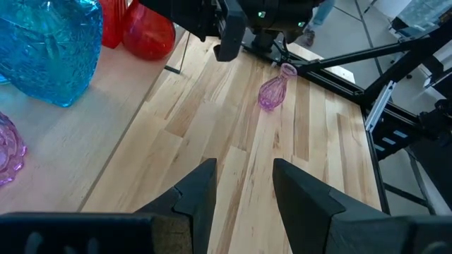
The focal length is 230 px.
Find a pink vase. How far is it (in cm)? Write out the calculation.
Pixel: (272, 91)
Edges: (260, 105), (296, 69)
Span in the image = sqrt((296 - 260)^2 + (105 - 69)^2) = 51 px
Physical span: about 11.6 cm
Distance = focal length * physical span / span in the image = 230 * 11.6 / 51 = 52.3 cm
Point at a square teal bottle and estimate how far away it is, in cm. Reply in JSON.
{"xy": [51, 28], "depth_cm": 16.2}
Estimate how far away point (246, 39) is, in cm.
66.4
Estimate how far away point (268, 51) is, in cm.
67.0
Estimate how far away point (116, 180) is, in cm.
34.0
